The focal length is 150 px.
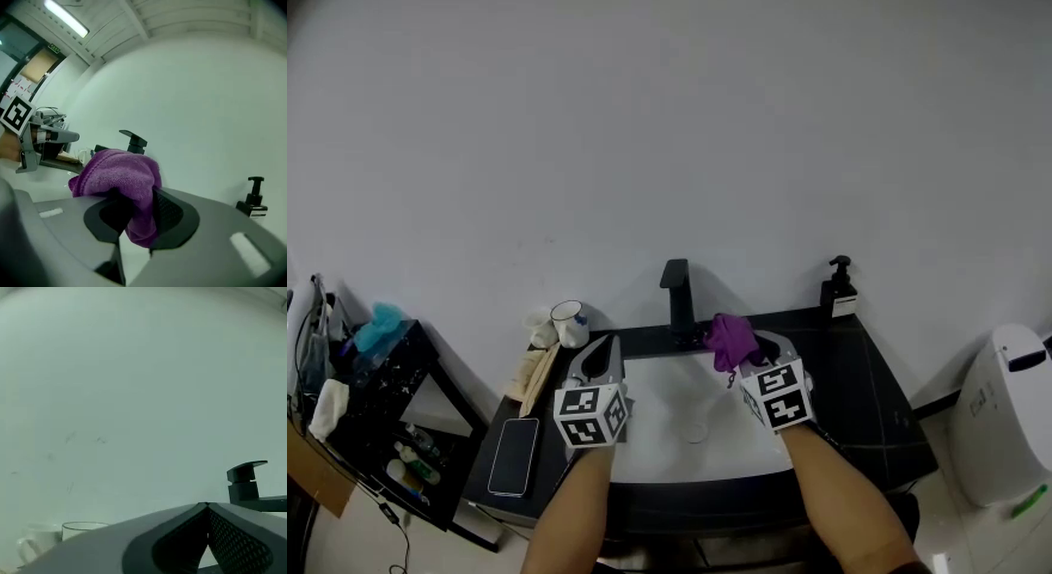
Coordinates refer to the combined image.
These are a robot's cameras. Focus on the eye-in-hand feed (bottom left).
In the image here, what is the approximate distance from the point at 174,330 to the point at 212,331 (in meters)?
0.180

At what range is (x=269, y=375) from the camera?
1.323 feet

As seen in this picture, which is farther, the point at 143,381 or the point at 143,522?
the point at 143,381

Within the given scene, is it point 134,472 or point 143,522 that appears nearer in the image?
point 143,522

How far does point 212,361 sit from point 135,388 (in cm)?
27.8

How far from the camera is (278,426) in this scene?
0.304m

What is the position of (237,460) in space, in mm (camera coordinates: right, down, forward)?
(206, 70, 280)

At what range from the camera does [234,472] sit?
0.207 meters

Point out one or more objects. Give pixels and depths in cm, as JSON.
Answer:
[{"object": "faucet", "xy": [248, 479], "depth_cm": 19.3}]

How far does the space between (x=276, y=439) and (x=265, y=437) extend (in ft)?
0.132

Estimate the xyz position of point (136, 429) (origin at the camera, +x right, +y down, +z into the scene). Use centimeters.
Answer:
(-1.6, -0.3, 33.8)

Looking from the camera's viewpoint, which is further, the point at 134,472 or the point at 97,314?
the point at 97,314

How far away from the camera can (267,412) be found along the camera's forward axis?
32.8 centimetres

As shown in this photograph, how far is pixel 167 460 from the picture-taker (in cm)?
30.0

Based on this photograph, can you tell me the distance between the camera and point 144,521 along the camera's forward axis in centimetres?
8.3

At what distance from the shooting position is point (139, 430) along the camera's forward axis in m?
0.336

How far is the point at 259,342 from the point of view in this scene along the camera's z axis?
516 mm

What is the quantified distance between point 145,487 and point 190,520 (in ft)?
0.681
